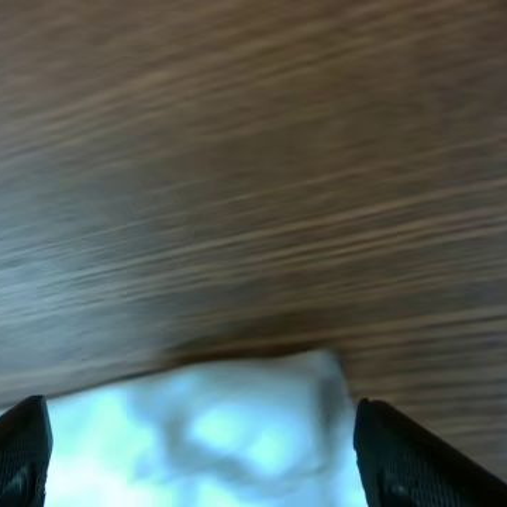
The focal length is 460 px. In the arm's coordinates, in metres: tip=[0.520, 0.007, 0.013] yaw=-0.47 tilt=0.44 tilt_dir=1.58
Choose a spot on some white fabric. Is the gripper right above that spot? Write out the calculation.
White fabric: pixel (211, 434)
Spot straight below the gripper: (229, 386)
Gap right in the picture ≈ -0.004 m
Gap up in the picture ≈ -0.012 m
Picture right, in the arm's axes = (cos(yaw), sin(yaw)) = (cos(-0.47), sin(-0.47)) = (0.892, -0.453)
Picture up, in the arm's axes = (-sin(yaw), cos(yaw)) = (0.453, 0.892)
Move = gap right × picture right + gap up × picture up = -0.004 × (0.892, -0.453) + (-0.012) × (0.453, 0.892) = (-0.009, -0.009) m
New position = tip + move = (0.520, 0.007) + (-0.009, -0.009) = (0.511, -0.002) m
Length of the move = √((-0.009)² + (-0.009)²) = 0.013 m
Lined up (within 0.02 m)? 0.013 < 0.02, so yes
